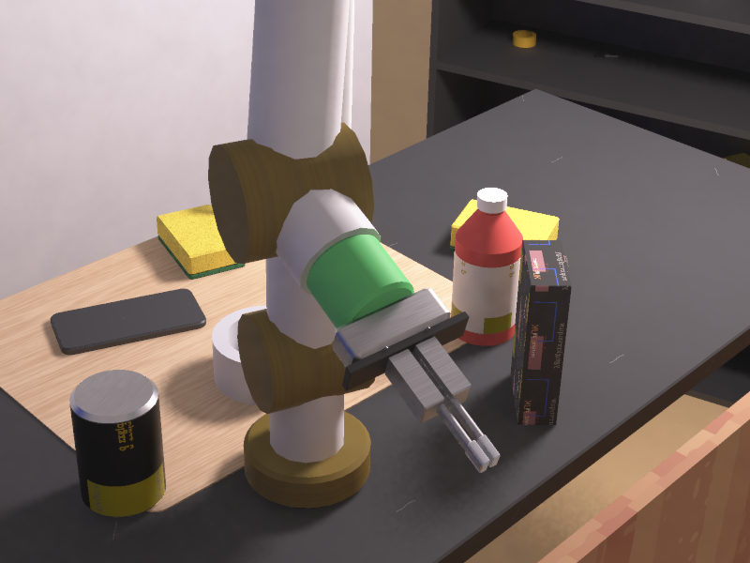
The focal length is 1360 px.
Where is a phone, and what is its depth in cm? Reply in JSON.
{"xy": [127, 321], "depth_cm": 141.6}
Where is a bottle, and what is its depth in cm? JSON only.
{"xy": [487, 270], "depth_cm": 135.5}
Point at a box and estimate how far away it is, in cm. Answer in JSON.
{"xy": [540, 331], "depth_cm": 123.8}
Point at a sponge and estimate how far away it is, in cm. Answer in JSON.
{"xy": [195, 242], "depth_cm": 151.2}
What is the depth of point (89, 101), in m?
1.82
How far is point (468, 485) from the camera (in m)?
1.22
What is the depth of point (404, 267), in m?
1.53
